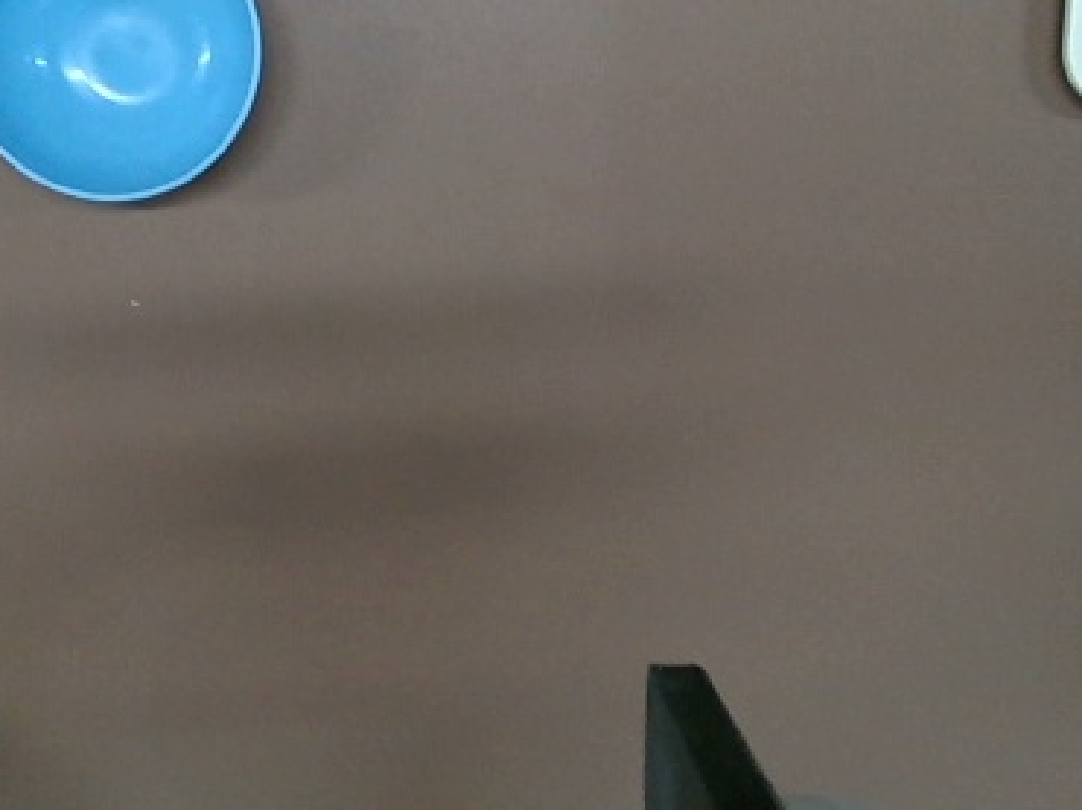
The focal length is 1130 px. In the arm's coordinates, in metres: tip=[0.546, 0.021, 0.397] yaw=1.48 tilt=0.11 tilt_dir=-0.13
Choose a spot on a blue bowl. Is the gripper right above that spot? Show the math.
Blue bowl: pixel (103, 24)
Spot straight below the gripper: (370, 225)
Error right in the picture ≈ -0.124 m
Error up in the picture ≈ 0.101 m
Picture right, in the arm's axes = (cos(yaw), sin(yaw)) = (cos(1.48), sin(1.48)) = (0.091, 0.996)
Picture up, in the arm's axes = (-sin(yaw), cos(yaw)) = (-0.996, 0.091)
Move = error right × picture right + error up × picture up = -0.124 × (0.091, 0.996) + 0.101 × (-0.996, 0.091) = (-0.112, -0.114) m
Target = tip + move = (0.546, 0.021) + (-0.112, -0.114) = (0.434, -0.093) m
Distance to move = √((-0.112)² + (-0.114)²) = 0.160 m
Lined up (within 0.02 m)? 0.160 ≥ 0.02, so no
